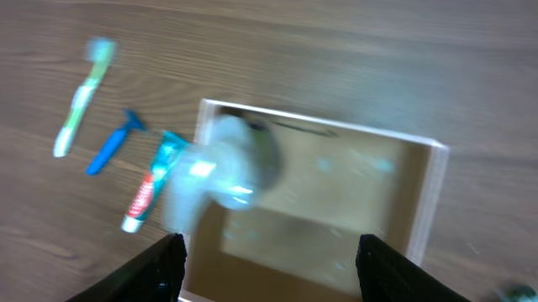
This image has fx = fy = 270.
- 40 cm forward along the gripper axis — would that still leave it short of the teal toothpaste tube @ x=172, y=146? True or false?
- False
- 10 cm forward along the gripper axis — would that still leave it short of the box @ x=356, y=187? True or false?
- True
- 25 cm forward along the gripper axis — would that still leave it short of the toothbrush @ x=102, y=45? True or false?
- True
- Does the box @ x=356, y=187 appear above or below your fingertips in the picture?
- Above
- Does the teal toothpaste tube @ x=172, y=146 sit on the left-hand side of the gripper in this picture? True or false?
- True
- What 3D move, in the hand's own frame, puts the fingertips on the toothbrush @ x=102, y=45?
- Left 233 mm, then up 47 mm, then forward 332 mm
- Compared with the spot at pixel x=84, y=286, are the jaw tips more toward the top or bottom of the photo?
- Top
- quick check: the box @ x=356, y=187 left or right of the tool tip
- Right
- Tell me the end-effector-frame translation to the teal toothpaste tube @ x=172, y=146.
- Left 123 mm, then down 72 mm, then forward 251 mm
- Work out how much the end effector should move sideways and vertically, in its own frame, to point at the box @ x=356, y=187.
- Right 99 mm, then down 94 mm
